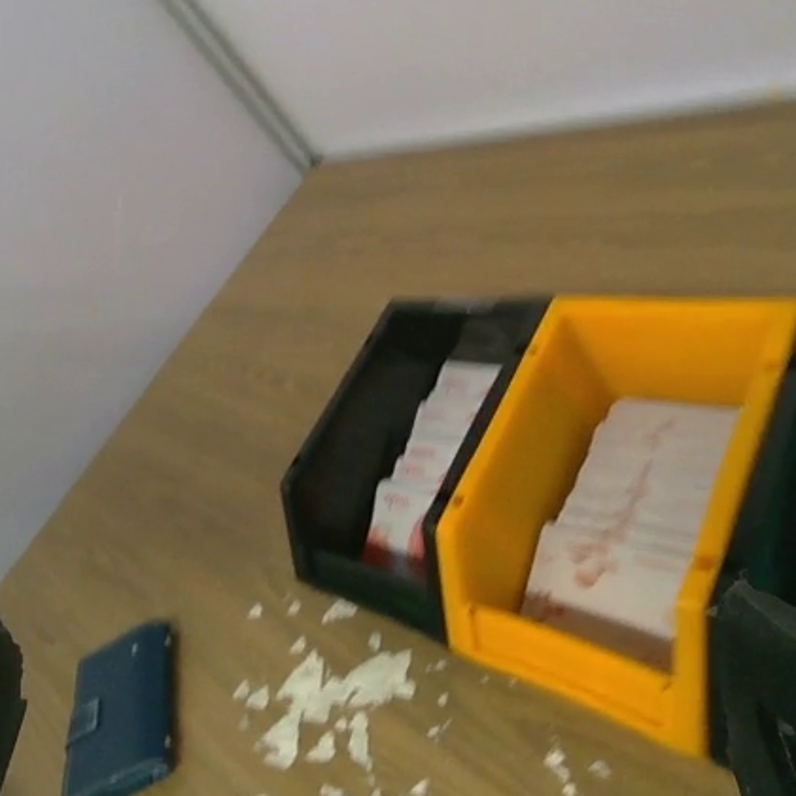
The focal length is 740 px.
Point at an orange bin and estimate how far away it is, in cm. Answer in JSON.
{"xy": [598, 352], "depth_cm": 38.4}
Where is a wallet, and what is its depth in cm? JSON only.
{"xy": [123, 713], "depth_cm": 47.1}
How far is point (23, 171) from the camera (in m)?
0.730
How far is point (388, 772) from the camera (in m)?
0.367
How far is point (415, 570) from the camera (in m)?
0.421
